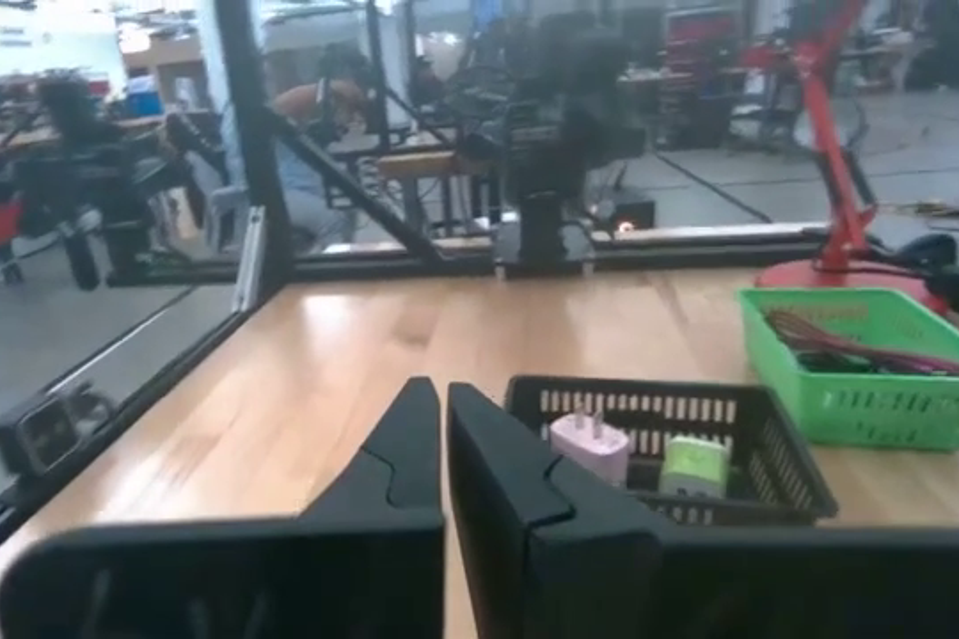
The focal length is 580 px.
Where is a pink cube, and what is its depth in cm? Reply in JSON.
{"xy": [588, 446], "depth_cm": 32.3}
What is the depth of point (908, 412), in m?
0.342
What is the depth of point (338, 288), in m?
0.764
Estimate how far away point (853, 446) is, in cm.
36.7
